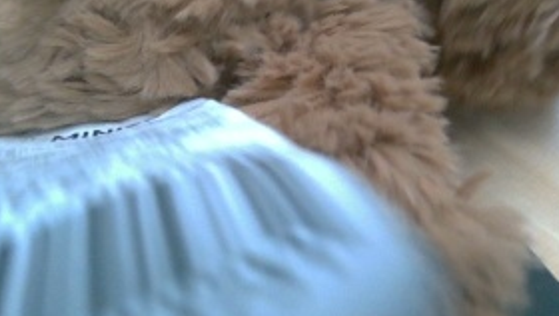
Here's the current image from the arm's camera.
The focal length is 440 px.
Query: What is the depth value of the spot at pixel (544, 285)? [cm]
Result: 6.4 cm.
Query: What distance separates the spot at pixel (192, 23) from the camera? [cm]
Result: 8.5 cm.
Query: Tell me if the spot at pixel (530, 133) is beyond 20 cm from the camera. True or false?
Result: False.
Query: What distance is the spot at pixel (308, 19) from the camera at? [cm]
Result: 8.7 cm.
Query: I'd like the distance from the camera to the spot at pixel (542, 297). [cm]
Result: 6.3 cm.
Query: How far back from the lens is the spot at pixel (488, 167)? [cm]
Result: 13.5 cm.
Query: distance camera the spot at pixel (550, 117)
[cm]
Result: 14.9 cm.
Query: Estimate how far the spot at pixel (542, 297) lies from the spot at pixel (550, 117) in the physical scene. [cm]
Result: 10.9 cm.
